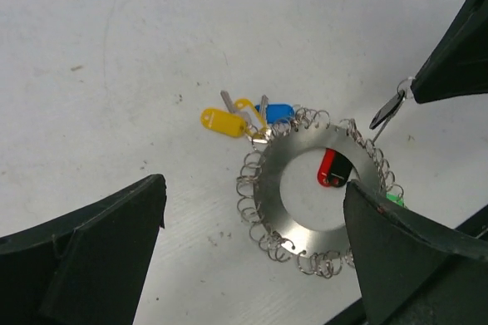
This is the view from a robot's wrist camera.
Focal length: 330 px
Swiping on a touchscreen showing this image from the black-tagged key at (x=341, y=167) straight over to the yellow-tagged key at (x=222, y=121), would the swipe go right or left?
left
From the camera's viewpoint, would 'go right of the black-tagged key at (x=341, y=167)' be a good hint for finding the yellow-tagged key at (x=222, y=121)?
no
